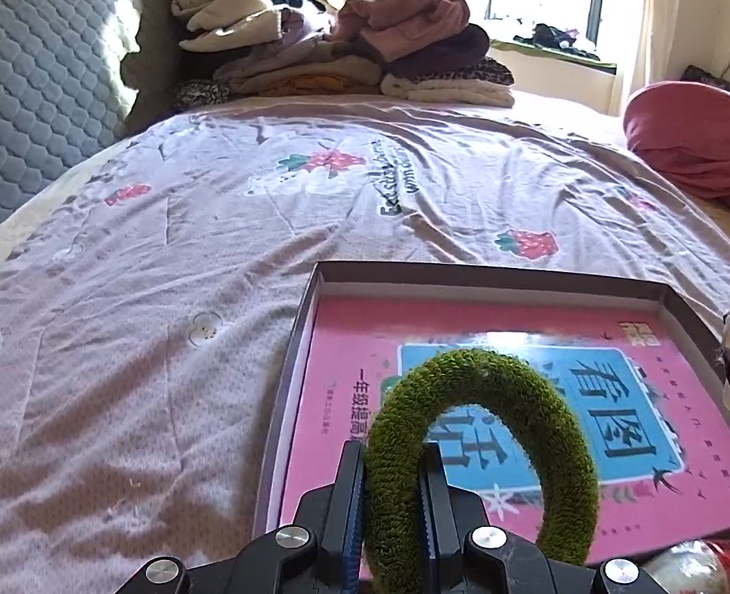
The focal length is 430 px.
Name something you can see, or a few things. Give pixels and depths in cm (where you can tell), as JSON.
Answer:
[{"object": "pink book", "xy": [564, 325], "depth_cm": 29.8}, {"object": "bed", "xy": [91, 354], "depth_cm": 25.7}, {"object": "green fuzzy ring", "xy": [482, 482]}, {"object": "clear snack bag", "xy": [707, 576]}, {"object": "shallow grey box", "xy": [292, 375], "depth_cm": 23.3}]

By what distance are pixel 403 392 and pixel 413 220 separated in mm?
333

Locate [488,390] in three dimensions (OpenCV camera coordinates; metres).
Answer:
(0.034, 0.025, 0.111)

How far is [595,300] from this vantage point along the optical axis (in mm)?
317

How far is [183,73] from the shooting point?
109.4 cm

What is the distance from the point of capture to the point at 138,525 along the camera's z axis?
0.548 feet

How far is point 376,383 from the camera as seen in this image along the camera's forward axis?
0.252m

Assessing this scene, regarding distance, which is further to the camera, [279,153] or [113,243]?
[279,153]

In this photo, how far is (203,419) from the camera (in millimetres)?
224

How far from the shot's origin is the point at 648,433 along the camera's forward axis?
0.210 metres

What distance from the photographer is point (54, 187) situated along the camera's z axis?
0.575 metres

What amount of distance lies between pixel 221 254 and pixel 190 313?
0.289ft

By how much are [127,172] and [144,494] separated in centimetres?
53.9

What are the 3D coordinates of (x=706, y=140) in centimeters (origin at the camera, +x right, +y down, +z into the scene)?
(65.8, -33.5, 60.2)

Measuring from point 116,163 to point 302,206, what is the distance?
0.397 m

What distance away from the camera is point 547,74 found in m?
2.407

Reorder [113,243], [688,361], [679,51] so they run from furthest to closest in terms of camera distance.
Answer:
1. [679,51]
2. [113,243]
3. [688,361]

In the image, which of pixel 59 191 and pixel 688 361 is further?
pixel 59 191
